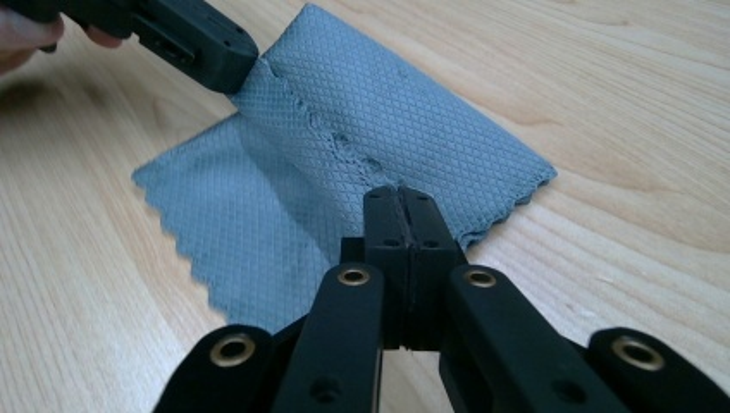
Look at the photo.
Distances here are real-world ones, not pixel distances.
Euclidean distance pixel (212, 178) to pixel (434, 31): 0.148 m
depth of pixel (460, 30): 0.215 m
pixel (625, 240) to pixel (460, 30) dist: 0.144 m
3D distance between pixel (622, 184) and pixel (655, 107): 0.054 m
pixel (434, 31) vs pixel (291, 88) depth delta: 0.058 m
